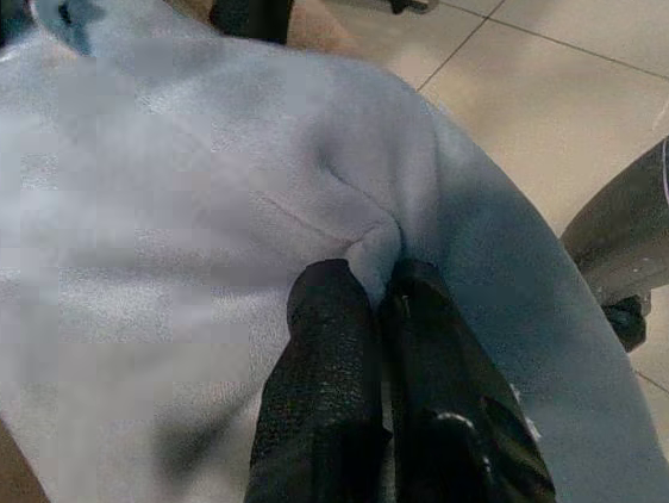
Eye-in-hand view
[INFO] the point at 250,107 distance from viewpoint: 91 mm.
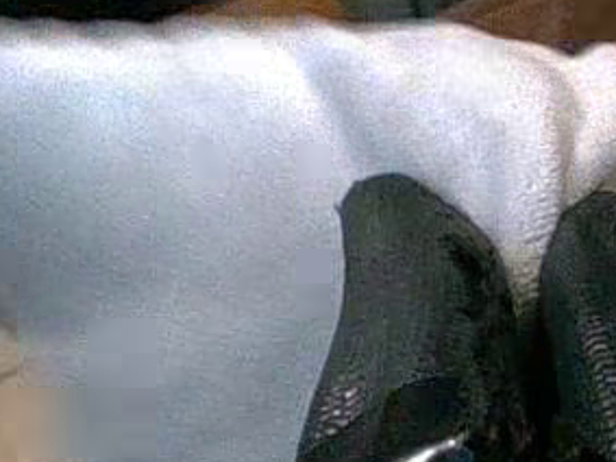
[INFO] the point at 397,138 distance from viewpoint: 102 mm.
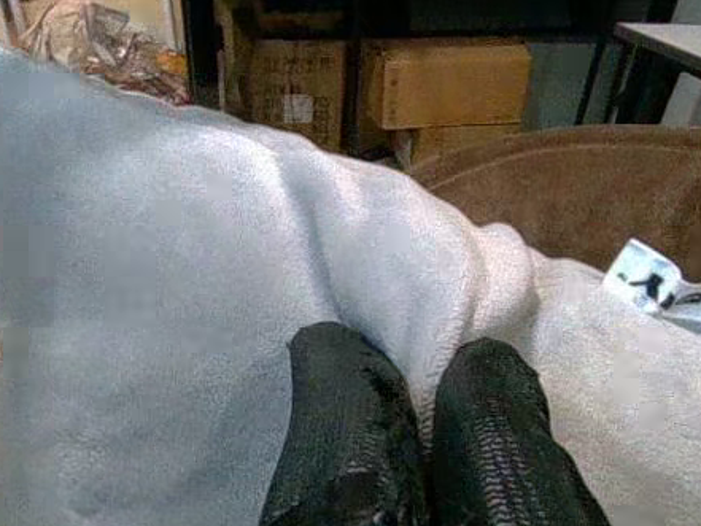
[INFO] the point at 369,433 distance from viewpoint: 68 mm.
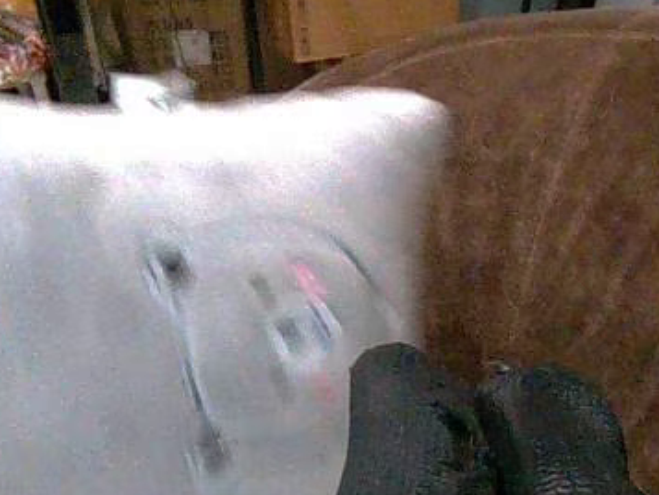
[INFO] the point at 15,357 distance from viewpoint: 211 mm.
